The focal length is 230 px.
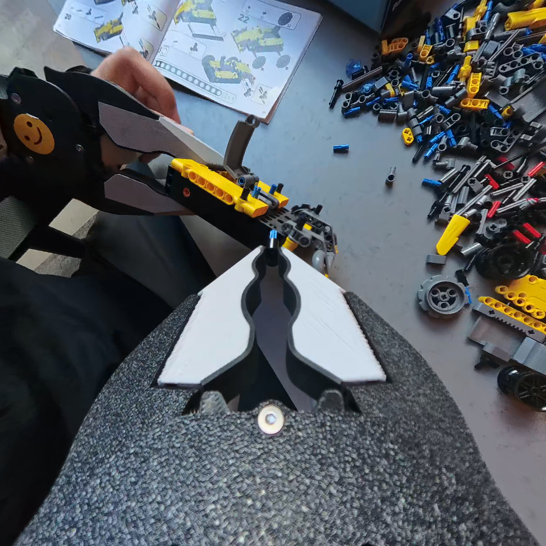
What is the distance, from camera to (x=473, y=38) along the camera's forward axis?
0.211m

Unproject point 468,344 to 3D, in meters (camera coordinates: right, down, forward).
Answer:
(0.182, 0.067, 0.213)

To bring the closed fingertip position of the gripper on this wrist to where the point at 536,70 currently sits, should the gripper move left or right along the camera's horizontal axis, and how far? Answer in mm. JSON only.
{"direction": "right", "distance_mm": 232}

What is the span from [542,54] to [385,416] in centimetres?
34.1

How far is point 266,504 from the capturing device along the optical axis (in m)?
0.040

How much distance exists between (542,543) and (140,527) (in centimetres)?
35.4

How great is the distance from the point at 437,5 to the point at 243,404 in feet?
1.637

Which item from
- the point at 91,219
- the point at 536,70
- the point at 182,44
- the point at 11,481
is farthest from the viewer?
the point at 91,219

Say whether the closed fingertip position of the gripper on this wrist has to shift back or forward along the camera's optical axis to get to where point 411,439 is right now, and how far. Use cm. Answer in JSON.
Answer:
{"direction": "back", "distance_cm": 10.4}

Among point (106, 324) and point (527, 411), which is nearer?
point (527, 411)

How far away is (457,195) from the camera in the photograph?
21.4cm

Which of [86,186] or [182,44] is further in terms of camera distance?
[182,44]

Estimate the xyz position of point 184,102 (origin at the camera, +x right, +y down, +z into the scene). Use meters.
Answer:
(-0.110, -0.214, 0.287)

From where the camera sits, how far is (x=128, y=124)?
169 mm

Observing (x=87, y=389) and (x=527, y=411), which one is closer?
(x=527, y=411)

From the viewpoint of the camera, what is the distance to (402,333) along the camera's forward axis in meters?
0.226

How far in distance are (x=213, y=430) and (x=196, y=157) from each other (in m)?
0.186

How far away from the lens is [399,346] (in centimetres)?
7.4

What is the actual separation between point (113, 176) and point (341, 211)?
21.1 cm

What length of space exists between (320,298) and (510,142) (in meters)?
0.259

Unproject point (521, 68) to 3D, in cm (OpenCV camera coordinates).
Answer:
(21.3, -17.5, 19.7)

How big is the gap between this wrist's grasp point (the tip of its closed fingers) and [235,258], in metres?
0.122

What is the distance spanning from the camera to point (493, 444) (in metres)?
0.206

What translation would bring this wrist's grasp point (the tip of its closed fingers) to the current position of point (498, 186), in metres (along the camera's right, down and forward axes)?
(0.205, -0.064, 0.055)

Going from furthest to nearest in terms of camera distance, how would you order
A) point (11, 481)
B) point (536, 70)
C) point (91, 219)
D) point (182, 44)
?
1. point (91, 219)
2. point (182, 44)
3. point (536, 70)
4. point (11, 481)

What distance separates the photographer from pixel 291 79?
0.841ft

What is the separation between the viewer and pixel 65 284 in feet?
1.048
